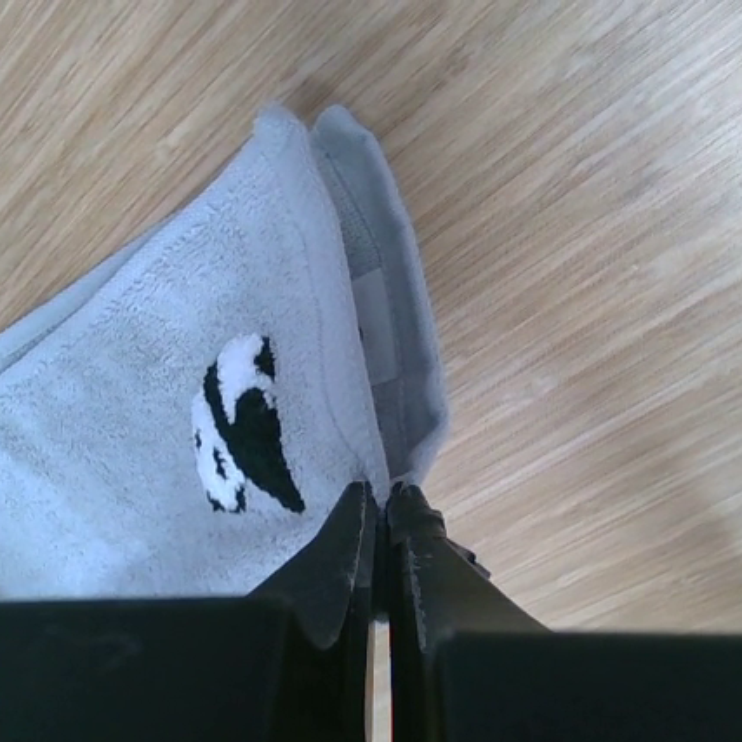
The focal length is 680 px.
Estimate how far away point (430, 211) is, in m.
0.184
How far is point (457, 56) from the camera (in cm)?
16.6
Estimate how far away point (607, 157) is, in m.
0.171
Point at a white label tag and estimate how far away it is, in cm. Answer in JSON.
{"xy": [372, 311], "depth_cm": 19.4}
